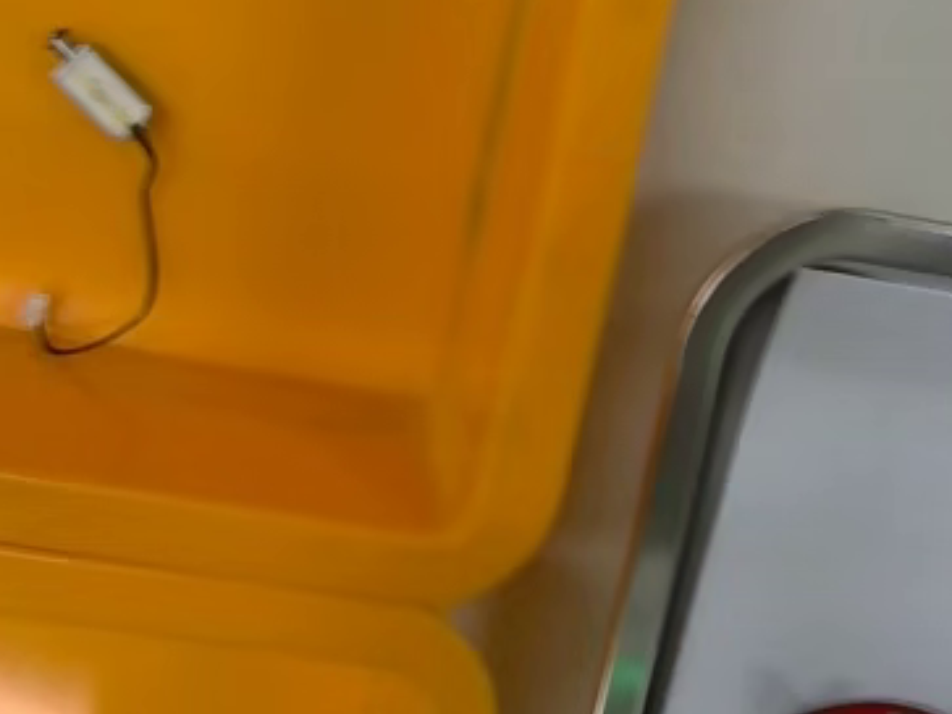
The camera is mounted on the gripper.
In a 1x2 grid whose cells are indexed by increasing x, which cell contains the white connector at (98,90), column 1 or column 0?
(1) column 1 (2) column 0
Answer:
2
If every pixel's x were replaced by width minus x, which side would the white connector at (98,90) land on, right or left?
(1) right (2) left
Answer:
1
